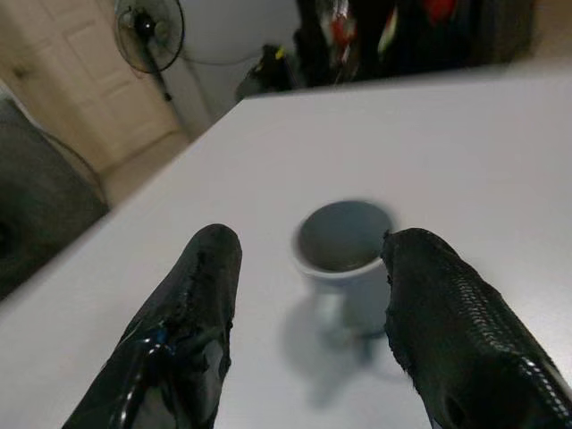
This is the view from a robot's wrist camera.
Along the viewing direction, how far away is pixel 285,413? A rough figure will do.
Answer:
Somewhere near 25 cm.
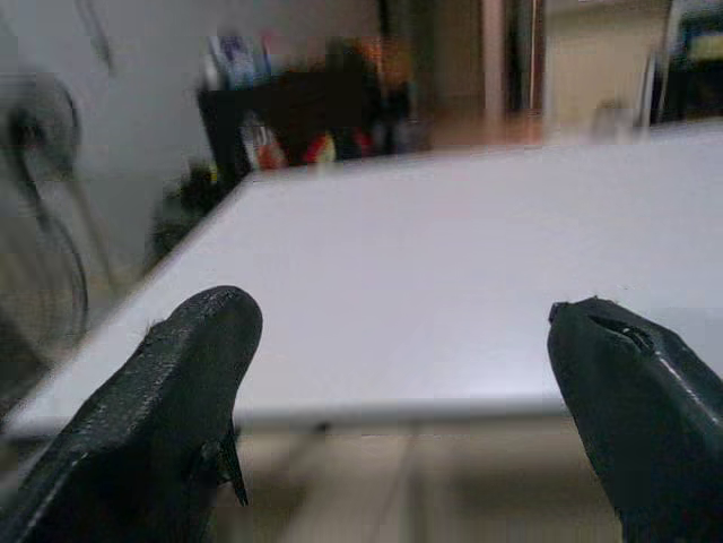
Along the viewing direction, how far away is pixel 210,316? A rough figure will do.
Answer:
Somewhere near 8 cm.
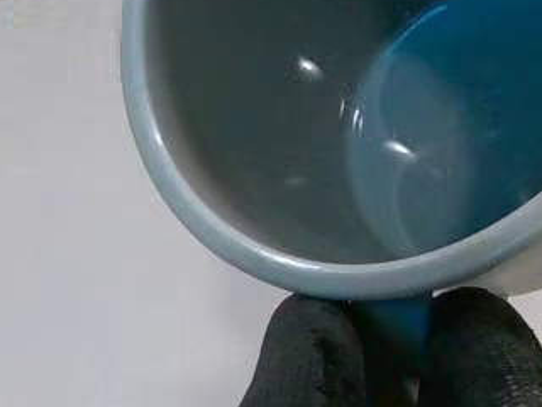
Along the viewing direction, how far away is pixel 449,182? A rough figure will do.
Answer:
Somewhere near 14 cm.
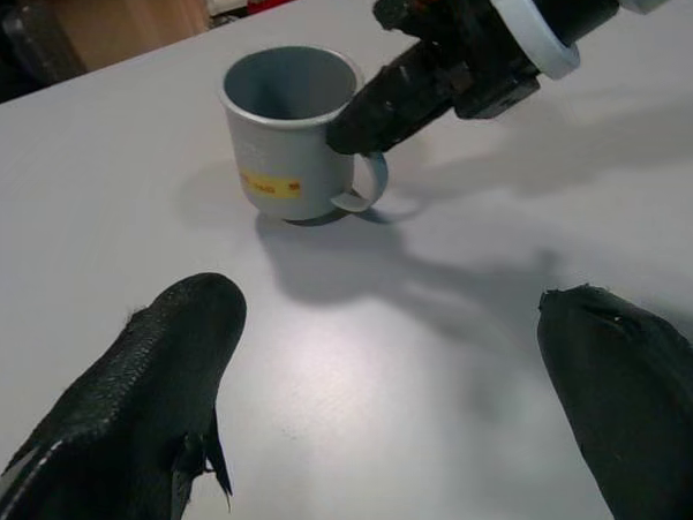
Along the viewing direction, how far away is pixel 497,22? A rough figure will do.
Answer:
Somewhere near 18 cm.
